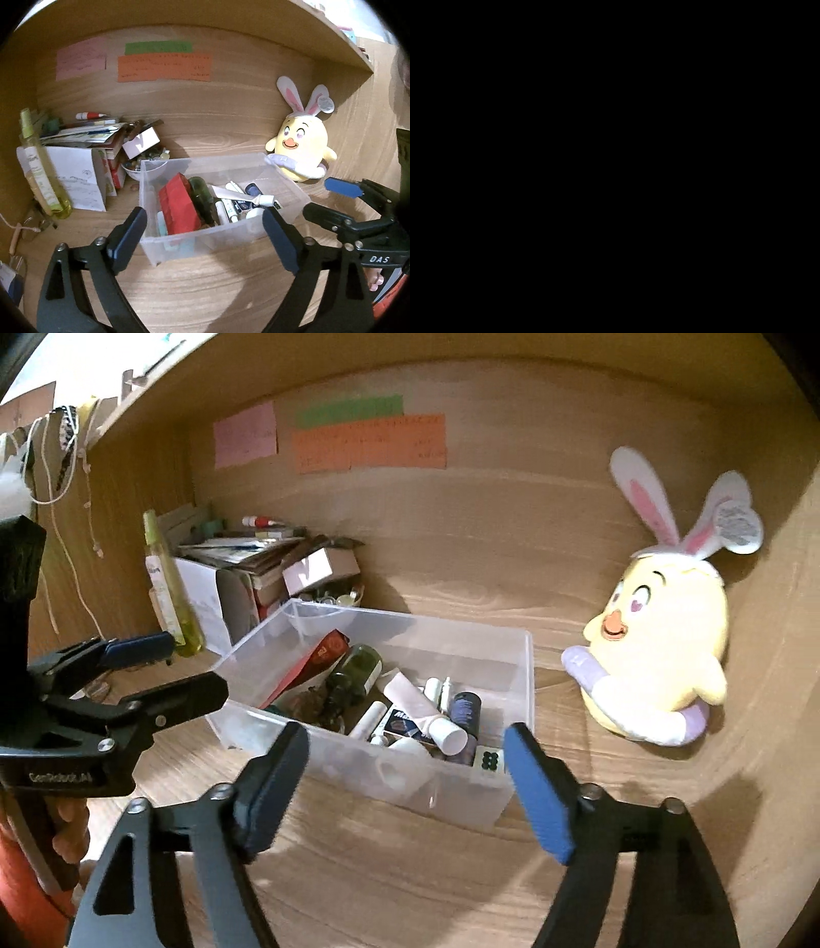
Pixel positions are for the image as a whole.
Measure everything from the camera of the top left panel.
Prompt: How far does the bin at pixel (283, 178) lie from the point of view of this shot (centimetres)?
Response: about 27.9 centimetres

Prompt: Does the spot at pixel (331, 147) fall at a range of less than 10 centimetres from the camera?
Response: nope

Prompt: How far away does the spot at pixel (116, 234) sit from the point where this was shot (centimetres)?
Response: about 7.4 centimetres

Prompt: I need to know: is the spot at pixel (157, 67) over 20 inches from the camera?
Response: nope

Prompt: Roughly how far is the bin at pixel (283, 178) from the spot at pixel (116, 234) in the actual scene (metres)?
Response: about 0.287 metres

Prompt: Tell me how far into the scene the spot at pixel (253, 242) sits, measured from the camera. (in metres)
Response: about 0.230 metres

